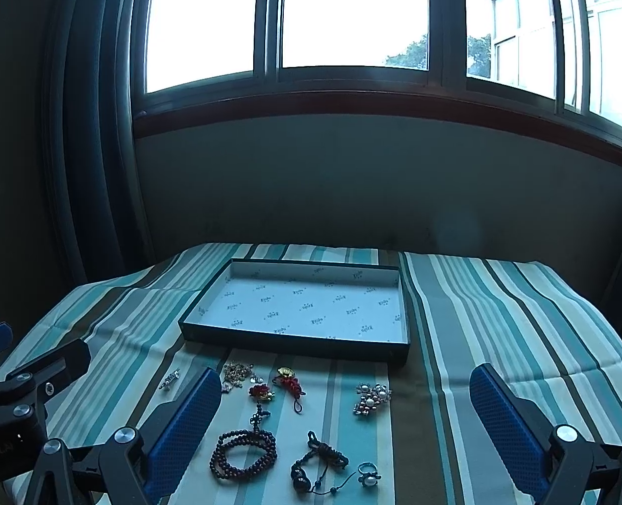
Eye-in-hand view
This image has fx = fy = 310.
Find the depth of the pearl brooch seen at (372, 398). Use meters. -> The depth is 0.309 meters.
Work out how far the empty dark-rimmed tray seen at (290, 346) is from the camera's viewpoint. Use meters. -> It's 0.392 meters away.
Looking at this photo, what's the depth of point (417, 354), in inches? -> It's 15.1 inches away.
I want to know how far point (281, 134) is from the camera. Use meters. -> Approximately 0.876 meters.
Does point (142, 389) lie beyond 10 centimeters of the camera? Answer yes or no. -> yes
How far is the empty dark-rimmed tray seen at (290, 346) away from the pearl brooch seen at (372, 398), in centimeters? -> My estimate is 13.1 centimeters.
